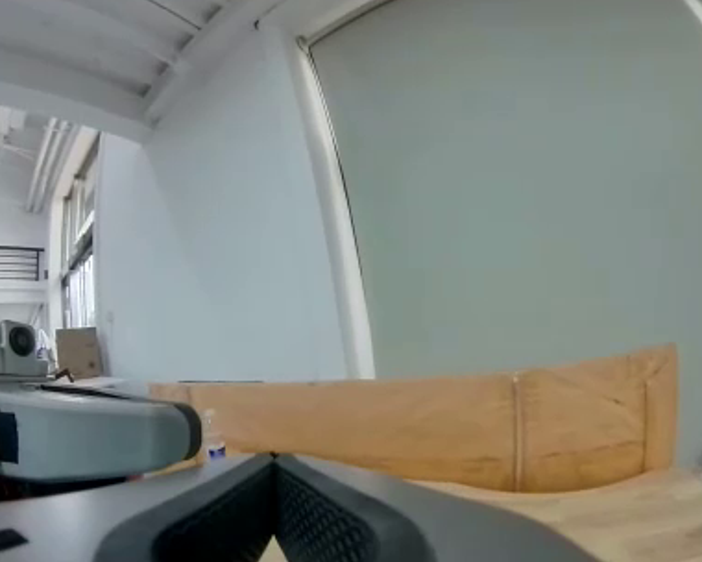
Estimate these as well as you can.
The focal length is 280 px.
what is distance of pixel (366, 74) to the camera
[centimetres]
111.4 centimetres
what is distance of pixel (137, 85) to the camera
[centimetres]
145.9 centimetres
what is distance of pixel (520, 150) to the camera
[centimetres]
87.6 centimetres
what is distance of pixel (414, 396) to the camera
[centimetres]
68.3 centimetres
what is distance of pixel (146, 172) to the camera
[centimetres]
155.7 centimetres
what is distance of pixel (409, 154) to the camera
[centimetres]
101.8 centimetres
